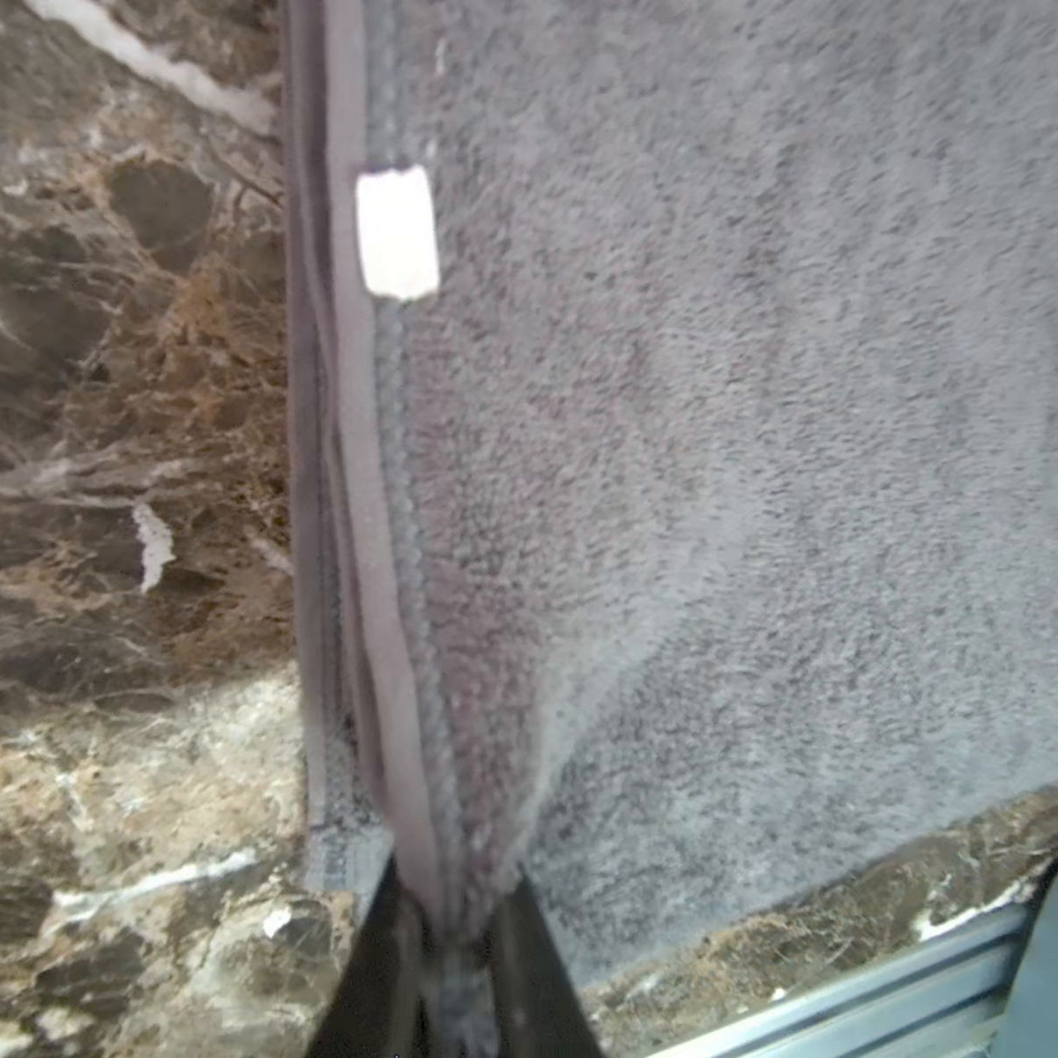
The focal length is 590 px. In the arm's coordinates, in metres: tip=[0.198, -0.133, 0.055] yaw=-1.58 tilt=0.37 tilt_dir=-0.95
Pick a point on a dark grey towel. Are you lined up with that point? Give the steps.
Dark grey towel: pixel (860, 412)
Going straight down, the gripper lands at: (443, 869)
Offset right in the picture: about 0.094 m
Offset up in the picture: about 0.065 m
Picture right, in the arm's axes = (cos(yaw), sin(yaw)) = (cos(-1.58), sin(-1.58)) = (-0.009, -1.000)
Picture up, in the arm's axes = (-sin(yaw), cos(yaw)) = (1.000, -0.009)
Move = offset right * picture right + offset up * picture up = 0.094 * (-0.009, -1.000) + 0.065 * (1.000, -0.009) = (0.064, -0.095) m
New position = tip + move = (0.198, -0.133) + (0.064, -0.095) = (0.262, -0.228) m
Length of the move = sqrt(0.064^2 + (-0.095)^2) = 0.115 m
Lined up (within 0.02 m)? 0.115 >= 0.02, so no
